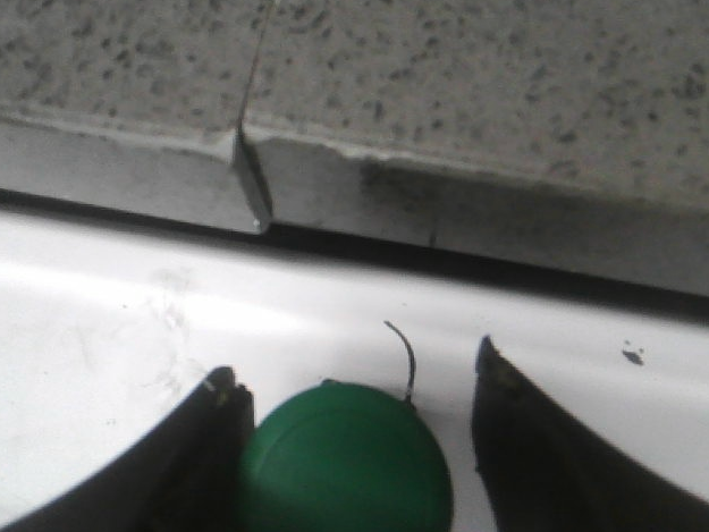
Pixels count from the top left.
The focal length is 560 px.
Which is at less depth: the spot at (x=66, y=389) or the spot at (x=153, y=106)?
the spot at (x=153, y=106)
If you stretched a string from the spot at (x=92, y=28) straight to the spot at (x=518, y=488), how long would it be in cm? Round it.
11 centimetres
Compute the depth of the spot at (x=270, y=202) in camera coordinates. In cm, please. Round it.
12 centimetres
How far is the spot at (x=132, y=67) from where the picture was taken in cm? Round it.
10 centimetres
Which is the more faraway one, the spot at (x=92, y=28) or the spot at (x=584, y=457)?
the spot at (x=92, y=28)
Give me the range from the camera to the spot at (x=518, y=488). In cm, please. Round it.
9 centimetres
